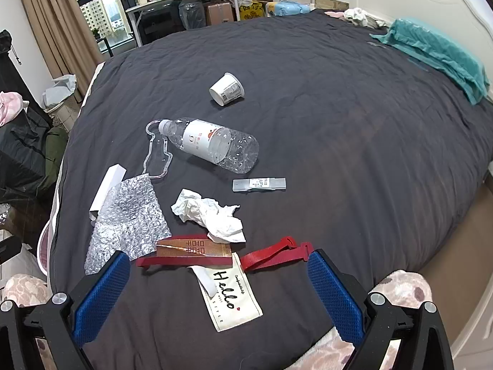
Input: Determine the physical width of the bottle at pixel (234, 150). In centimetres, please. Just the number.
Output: 5.8
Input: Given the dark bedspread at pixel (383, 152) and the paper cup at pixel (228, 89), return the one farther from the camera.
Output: paper cup
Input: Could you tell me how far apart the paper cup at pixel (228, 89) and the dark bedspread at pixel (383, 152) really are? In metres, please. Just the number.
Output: 0.356
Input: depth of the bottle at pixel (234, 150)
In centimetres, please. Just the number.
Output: 32.2
